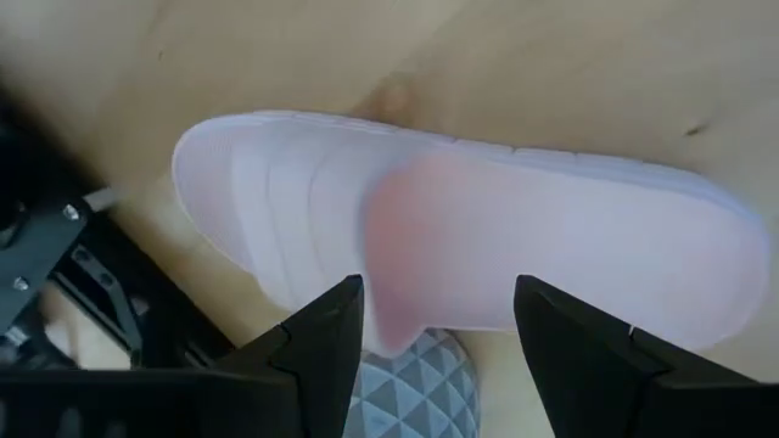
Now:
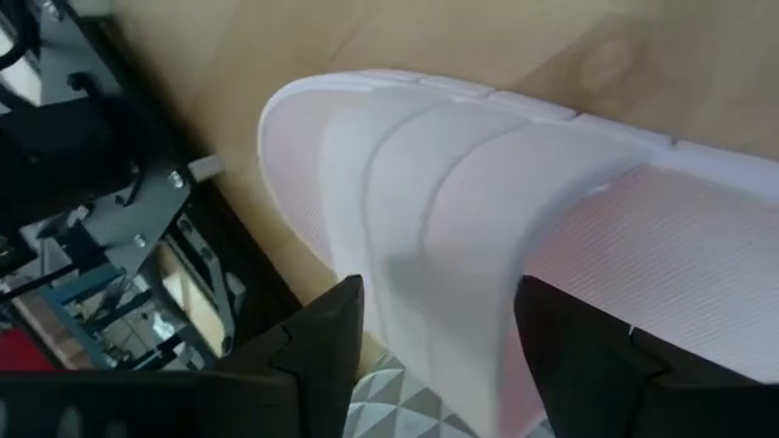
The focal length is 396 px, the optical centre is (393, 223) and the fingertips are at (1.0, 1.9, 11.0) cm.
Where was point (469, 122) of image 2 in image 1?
[329, 140]
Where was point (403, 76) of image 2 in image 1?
[283, 113]
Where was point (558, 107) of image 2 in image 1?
[384, 124]
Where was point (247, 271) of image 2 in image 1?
[149, 291]
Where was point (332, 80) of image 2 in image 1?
[233, 120]
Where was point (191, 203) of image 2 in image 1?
[88, 233]
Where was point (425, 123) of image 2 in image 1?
[302, 144]
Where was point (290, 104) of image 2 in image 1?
[201, 139]
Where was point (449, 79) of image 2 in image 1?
[315, 113]
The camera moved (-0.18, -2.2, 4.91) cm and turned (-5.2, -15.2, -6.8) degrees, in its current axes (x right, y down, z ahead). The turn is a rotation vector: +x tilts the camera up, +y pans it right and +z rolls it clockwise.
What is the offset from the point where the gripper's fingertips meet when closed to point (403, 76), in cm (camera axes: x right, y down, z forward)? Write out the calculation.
Match in image 1: (283, 113)
Lens distortion: small
Without the rotation = (283, 113) rotated by (5.2, 15.2, 6.8) degrees = (405, 71)
Shift in y = 71 - 76 = -5 px, too small to triangulate
Depth ≈ 12.0 cm
Right of the camera = (x - centre x) * depth / focal length = (403 - 393) * 12.0 / 396 = 0.3 cm
Down from the camera = (y - centre y) * depth / focal length = (76 - 223) * 12.0 / 396 = -4.5 cm
From the fingertips = (right, down, depth) - fingertips = (0.3, -4.5, 12.0) - (1.0, 1.9, 11.0) = (-0.7, -6.4, 1.0) cm
Between the fingers? no
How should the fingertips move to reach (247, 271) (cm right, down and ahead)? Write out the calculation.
Match in image 1: (149, 291)
Lens distortion: small
Without the rotation = (149, 291) rotated by (5.2, 15.2, 6.8) degrees = (274, 229)
Shift in y = 229 - 271 = -42 px
Pixels from centre = 229 - 223 = 6 px
Depth = (focal length * move down - pixels from centre * move ahead) / shift = (396 * (-2.2) - 6 * 4.91) / (-42) = (-871.2 - 29.46) / (-42) = -900.66 / (-42) = 21.4 cm
Right of the camera = (x - centre x) * depth / focal length = (247 - 393) * 21.4 / 396 = -7.9 cm
Down from the camera = (y - centre y) * depth / focal length = (271 - 223) * 21.4 / 396 = 2.6 cm
From the fingertips = (right, down, depth) - fingertips = (-7.9, 2.6, 21.4) - (1.0, 1.9, 11.0) = (-8.9, 0.7, 10.4) cm
Between the fingers? no
